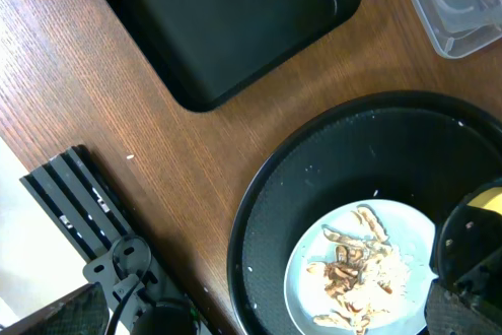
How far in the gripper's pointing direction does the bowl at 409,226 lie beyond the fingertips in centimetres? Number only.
23.7
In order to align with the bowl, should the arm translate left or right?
right
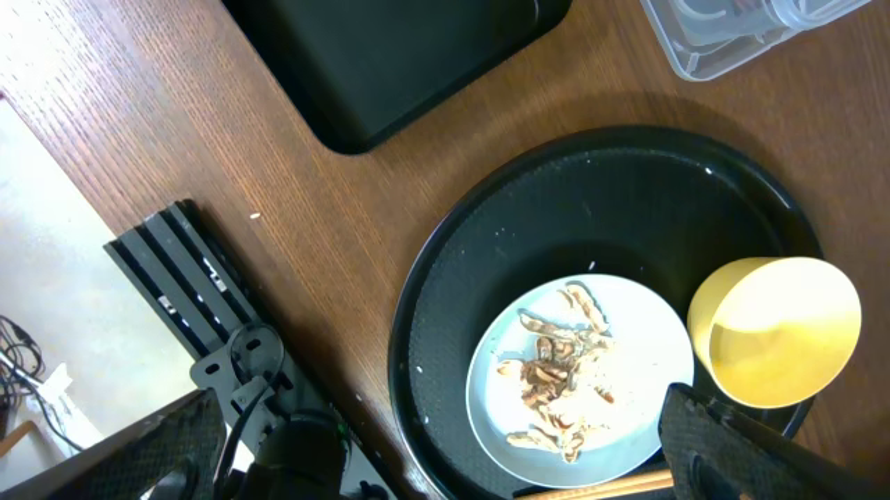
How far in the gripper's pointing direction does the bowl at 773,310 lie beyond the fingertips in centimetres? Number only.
24.0
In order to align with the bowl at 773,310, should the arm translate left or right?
right
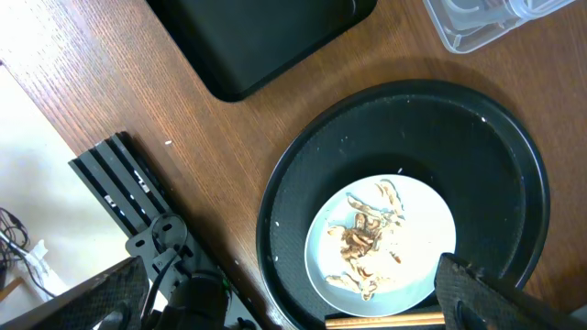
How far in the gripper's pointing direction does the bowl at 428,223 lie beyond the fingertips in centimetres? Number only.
23.3
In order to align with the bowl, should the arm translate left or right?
right
